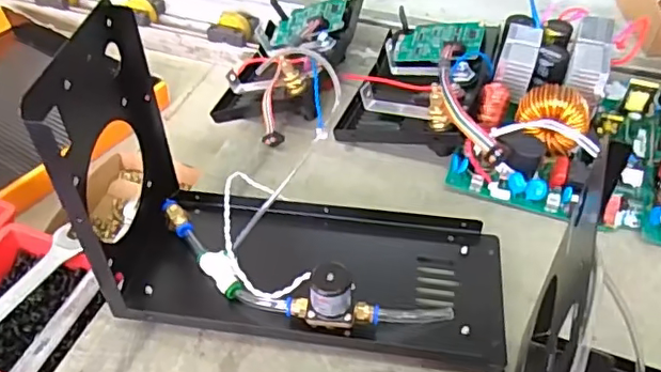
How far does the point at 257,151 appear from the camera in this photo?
0.59 meters

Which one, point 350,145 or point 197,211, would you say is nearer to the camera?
point 197,211

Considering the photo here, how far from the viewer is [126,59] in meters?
0.42

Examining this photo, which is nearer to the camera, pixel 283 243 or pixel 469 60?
pixel 283 243

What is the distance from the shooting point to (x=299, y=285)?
1.438ft

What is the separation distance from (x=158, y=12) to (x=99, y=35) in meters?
0.49

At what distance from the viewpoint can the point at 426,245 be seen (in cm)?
49.7

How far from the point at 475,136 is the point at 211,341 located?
0.28m

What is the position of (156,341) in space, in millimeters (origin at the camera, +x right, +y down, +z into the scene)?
(-131, 117, 443)

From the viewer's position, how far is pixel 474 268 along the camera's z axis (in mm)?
476

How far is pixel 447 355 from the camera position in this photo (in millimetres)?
430

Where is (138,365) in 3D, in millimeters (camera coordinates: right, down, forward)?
(-140, 130, 430)

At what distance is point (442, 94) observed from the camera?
54.9 centimetres

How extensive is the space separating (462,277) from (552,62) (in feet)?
0.86

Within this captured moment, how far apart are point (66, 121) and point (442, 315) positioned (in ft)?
0.96

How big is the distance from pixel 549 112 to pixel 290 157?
9.49 inches

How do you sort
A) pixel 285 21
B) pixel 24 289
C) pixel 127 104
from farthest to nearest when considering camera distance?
pixel 285 21 > pixel 24 289 > pixel 127 104

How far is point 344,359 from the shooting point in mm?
434

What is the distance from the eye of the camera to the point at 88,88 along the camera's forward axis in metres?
0.38

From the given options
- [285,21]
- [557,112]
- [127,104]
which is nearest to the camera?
[127,104]

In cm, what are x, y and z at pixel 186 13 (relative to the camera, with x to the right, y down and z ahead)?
(-20.6, -24.6, 85.7)

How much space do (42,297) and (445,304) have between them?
0.34 meters
